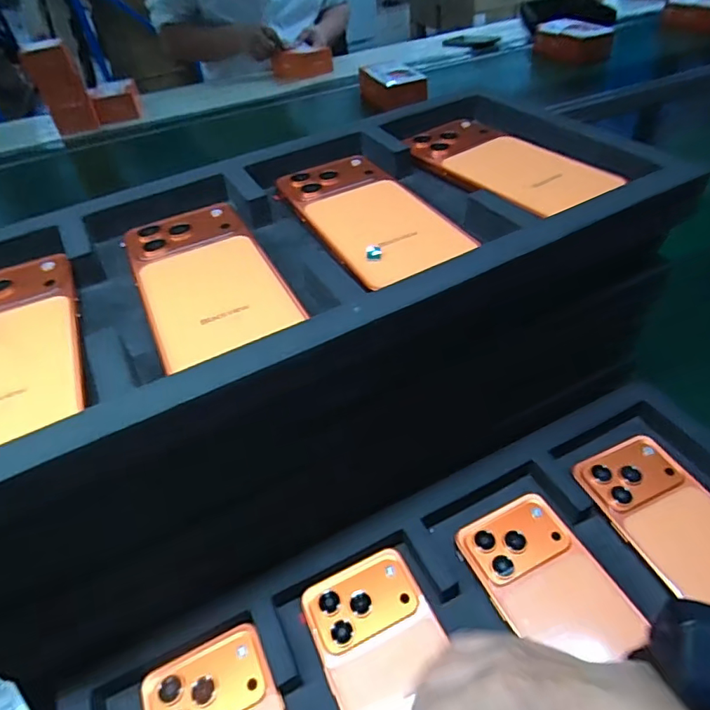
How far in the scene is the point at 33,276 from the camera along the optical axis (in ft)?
1.006

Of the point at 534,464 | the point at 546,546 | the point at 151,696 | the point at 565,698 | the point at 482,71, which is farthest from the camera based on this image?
the point at 482,71

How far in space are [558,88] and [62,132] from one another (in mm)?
1171

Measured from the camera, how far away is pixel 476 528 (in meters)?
0.362

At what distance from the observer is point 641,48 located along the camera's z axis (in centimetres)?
143.7

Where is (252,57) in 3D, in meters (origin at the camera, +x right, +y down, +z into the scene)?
(-0.283, -0.817, 1.383)

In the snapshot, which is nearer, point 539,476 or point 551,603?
point 551,603

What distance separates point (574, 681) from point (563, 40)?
1.331 m

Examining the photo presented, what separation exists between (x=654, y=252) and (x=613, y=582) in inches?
8.89

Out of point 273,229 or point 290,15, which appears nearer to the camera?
point 273,229

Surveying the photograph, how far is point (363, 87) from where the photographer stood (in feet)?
3.648

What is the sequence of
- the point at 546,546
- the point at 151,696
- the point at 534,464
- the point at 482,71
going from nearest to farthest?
1. the point at 151,696
2. the point at 546,546
3. the point at 534,464
4. the point at 482,71

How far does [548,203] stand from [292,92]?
1.148 metres

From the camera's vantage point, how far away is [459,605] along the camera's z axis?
1.106 ft

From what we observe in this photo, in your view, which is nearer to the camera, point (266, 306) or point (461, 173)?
point (266, 306)

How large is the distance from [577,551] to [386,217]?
0.860ft

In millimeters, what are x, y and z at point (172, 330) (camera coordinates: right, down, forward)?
(-95, -13, 263)

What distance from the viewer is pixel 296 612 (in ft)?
1.118

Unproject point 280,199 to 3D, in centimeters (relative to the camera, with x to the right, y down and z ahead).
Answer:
(-5.5, -11.5, 37.3)

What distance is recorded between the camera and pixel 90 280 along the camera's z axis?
318mm

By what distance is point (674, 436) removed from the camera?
0.401 metres

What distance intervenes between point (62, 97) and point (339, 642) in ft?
4.182

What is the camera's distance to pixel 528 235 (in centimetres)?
27.0
